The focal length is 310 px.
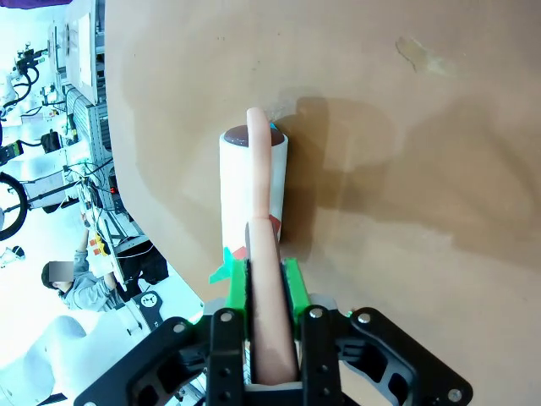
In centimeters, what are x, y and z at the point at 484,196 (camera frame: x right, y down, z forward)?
(10.5, -0.6, 12.7)

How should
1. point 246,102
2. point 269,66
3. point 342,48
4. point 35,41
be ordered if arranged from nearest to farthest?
point 342,48 → point 269,66 → point 246,102 → point 35,41

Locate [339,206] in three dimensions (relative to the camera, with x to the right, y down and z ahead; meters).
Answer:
(0.044, -0.002, 0.200)

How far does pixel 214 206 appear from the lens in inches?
12.60

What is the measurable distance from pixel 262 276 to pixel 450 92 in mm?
127

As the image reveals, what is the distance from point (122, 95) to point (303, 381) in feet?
1.66

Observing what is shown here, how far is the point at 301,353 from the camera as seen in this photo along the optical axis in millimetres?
94

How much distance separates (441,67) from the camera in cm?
12.3

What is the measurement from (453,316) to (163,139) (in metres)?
0.36

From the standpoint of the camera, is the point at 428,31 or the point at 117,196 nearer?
the point at 428,31

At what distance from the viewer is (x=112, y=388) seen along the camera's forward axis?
0.249 feet

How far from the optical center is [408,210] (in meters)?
0.16

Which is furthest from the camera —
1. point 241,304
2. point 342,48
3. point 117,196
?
point 117,196

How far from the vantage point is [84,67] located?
4.005ft

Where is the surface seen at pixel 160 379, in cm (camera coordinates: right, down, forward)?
(-3.9, 5.9, 9.1)

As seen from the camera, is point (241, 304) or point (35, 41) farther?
point (35, 41)

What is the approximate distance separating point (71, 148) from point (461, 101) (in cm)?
163.2

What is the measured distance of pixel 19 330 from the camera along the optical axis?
8.165ft

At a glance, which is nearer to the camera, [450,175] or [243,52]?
[450,175]

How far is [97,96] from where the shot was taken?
1.20 metres

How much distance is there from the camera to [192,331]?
10.6cm

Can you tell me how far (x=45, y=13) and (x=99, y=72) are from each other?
120.16 inches

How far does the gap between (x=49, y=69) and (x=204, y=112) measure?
3712 mm
